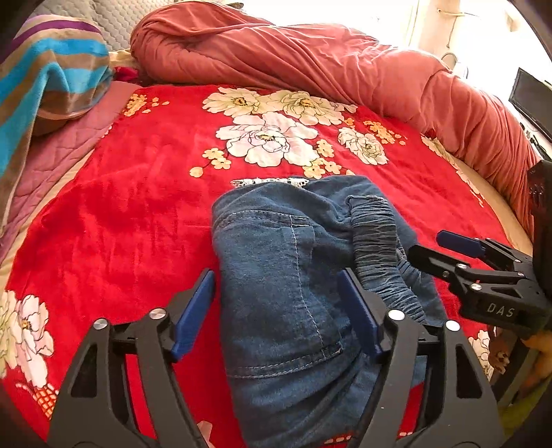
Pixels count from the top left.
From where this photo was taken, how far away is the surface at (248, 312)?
approx. 9.9 cm

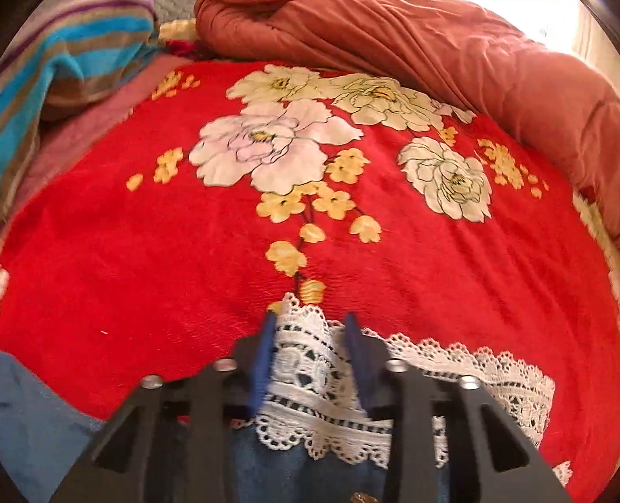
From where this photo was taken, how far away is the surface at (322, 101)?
approx. 26.1 cm

